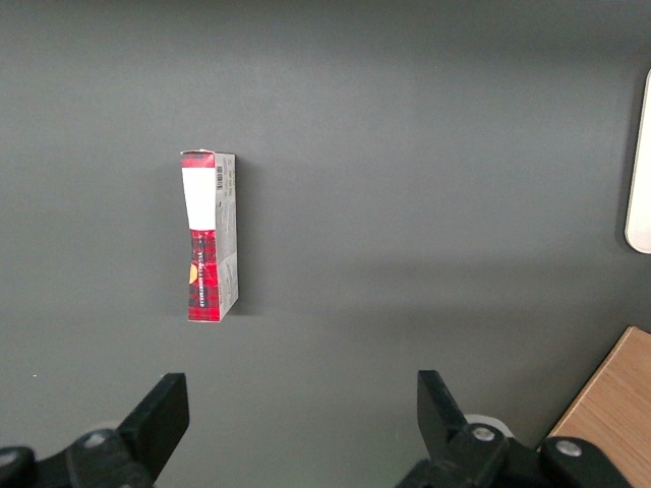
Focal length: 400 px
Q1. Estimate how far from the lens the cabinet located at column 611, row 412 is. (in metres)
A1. Maybe 0.544 meters.

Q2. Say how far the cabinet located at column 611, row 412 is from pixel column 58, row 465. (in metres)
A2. Estimated: 0.665 meters.

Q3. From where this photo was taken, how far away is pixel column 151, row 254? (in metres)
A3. Estimated at 0.552 meters.

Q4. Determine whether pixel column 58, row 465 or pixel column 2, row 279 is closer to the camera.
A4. Closer: pixel column 58, row 465

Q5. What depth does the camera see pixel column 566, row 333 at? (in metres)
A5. 0.582 meters or so.

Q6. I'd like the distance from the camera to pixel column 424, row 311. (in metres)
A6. It's about 0.576 meters away.

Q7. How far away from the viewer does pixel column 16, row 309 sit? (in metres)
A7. It's 0.567 meters away.

